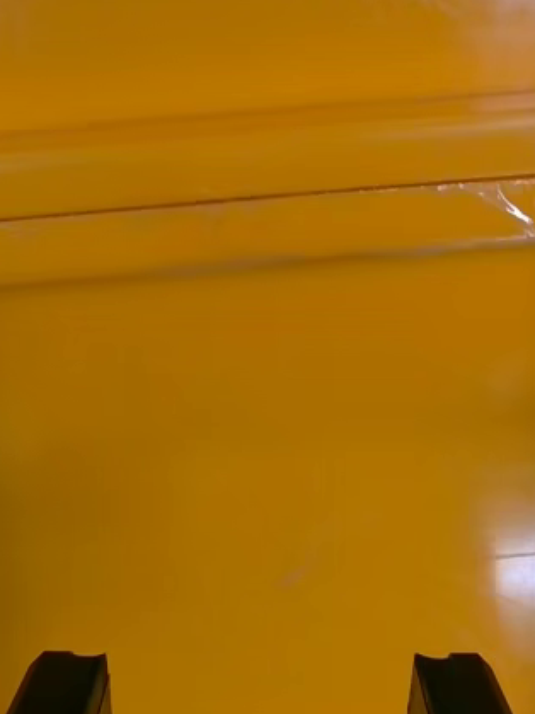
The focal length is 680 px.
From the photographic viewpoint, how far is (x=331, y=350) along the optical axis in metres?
0.24

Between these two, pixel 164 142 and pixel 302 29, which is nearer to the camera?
pixel 164 142

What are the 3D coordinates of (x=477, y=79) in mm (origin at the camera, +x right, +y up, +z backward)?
(67, 88, -212)

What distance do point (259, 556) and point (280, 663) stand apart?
0.180ft

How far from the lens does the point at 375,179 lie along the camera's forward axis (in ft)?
0.52

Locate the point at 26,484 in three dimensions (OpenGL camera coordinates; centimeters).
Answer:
(-9.1, -4.8, -25.4)

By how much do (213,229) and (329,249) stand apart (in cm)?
2.8

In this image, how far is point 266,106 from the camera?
212 millimetres

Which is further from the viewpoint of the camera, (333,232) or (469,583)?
(469,583)

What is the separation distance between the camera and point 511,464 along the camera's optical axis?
259 mm

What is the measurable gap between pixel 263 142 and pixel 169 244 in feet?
0.11

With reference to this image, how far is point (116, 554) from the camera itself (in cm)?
26.6

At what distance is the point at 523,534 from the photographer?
10.60 inches

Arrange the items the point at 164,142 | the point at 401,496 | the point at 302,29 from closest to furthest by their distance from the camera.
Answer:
the point at 164,142, the point at 302,29, the point at 401,496

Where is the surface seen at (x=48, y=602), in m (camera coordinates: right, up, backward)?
(-0.089, -0.100, -0.272)

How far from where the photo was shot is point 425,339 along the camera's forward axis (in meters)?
0.24

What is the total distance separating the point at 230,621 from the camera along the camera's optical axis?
27.8 cm

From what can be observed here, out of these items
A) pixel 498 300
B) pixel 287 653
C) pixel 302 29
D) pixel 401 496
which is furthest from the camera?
pixel 287 653

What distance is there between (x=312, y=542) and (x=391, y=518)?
3.2cm

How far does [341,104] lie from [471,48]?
1.72 inches

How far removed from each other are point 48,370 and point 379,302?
4.70 inches

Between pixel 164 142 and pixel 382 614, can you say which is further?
pixel 382 614

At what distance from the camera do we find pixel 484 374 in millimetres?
246
